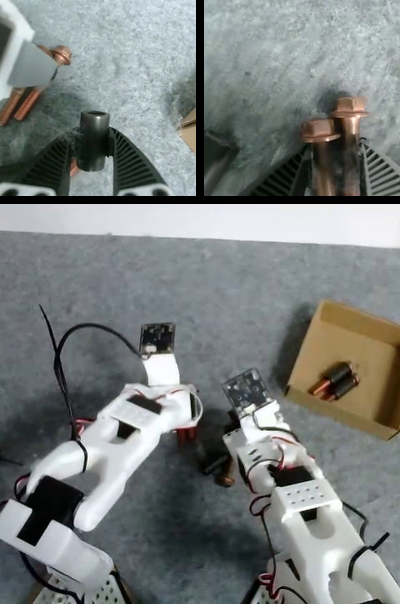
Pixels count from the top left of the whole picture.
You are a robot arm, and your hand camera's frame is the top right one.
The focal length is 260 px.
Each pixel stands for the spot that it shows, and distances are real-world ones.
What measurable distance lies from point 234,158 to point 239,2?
72mm

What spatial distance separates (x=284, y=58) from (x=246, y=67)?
0.059ft

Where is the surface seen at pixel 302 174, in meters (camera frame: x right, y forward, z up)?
(0.000, 0.107, -0.032)

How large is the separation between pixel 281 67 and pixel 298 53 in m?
0.011

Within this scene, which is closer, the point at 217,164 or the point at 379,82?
the point at 217,164

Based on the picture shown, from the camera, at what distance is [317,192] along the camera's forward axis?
0.119 metres

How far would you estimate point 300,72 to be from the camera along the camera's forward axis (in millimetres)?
127

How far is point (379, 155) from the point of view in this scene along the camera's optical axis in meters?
0.106

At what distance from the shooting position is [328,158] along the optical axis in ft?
0.388

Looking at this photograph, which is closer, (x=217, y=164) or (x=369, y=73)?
(x=217, y=164)

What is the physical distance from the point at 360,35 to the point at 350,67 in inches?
0.66

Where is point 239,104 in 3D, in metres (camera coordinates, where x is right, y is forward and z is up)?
(-0.028, 0.124, -0.003)

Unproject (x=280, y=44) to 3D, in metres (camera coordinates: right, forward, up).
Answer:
(-0.010, 0.127, 0.025)

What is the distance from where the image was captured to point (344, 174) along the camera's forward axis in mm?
119

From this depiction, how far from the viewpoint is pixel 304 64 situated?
127 millimetres

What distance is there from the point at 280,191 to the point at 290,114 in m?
0.039

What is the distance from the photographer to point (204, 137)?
0.110 metres

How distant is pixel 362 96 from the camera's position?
12.8cm

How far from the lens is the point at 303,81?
0.127 metres
